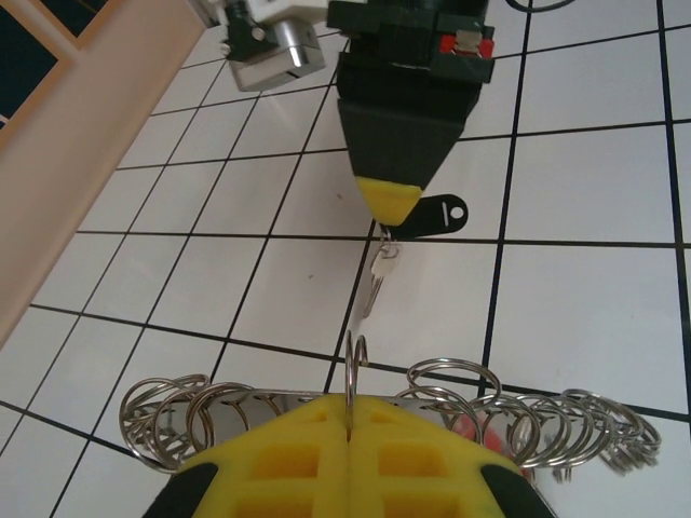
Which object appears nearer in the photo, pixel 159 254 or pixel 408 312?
pixel 408 312

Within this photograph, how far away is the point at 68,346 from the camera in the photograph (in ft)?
1.37

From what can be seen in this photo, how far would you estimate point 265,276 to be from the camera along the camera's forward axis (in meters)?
0.36

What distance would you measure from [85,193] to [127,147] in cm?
8.5

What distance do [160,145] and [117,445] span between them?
0.37 meters

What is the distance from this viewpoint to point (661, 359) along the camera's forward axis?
0.733 ft

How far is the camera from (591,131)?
311mm

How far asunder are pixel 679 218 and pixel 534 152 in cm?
10.4

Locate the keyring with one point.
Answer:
(357, 372)

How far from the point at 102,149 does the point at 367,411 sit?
642 mm

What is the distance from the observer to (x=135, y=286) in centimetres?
42.5

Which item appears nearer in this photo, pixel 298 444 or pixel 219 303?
pixel 298 444

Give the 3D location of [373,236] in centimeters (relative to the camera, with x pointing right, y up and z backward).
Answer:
(2.4, 1.9, -34.0)

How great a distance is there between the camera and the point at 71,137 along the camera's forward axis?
55.7 centimetres

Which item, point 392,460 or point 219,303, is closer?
point 392,460

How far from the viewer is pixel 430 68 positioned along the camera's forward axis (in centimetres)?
16.3

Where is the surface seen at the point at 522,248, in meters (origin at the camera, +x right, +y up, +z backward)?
(0.120, 0.008, -0.286)

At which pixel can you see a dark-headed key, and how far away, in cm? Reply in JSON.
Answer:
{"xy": [438, 214], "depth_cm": 32.5}

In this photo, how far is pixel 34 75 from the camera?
0.52 m
